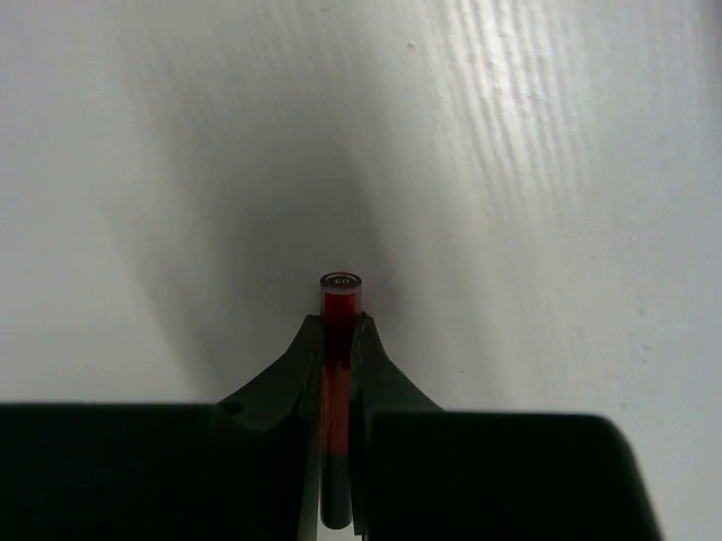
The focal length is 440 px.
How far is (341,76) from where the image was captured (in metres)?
0.123

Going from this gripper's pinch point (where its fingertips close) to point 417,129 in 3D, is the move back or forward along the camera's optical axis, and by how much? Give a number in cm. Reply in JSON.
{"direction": "back", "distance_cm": 2.3}

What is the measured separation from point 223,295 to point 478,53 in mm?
109

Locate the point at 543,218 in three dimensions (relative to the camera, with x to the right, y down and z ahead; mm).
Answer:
(55, -18, 134)

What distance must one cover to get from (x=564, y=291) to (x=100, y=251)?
0.510ft

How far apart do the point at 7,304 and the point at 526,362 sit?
189 millimetres

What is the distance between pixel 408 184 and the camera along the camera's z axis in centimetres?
13.3

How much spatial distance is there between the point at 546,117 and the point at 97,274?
15.3 cm

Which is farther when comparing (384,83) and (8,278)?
(8,278)

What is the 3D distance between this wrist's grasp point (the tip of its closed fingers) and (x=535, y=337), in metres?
0.065

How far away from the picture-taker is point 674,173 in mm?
126

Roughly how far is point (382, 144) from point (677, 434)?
0.150 metres

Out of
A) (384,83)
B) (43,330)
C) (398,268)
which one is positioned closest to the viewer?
(384,83)

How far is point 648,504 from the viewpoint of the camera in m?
0.030

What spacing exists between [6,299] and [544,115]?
0.193 m

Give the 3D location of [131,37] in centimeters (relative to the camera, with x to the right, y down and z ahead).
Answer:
(-6.5, -6.8, 12.3)

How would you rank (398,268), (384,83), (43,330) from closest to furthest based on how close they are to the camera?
1. (384,83)
2. (398,268)
3. (43,330)

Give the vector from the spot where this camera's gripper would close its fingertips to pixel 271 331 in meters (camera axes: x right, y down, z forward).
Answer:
(-0.026, 0.003, 0.007)

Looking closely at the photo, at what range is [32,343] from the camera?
0.546 feet

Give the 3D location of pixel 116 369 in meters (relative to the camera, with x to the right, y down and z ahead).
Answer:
(-0.094, 0.035, 0.168)

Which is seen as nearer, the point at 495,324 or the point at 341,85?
the point at 341,85

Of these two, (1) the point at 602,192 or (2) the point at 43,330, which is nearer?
(1) the point at 602,192

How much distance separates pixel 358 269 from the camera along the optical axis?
145mm

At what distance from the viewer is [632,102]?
0.120 m

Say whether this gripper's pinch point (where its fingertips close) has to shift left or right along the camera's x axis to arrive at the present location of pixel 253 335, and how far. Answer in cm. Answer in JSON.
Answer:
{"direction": "left", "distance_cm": 3.2}

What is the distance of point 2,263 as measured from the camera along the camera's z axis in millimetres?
154

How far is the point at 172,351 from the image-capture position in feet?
0.534
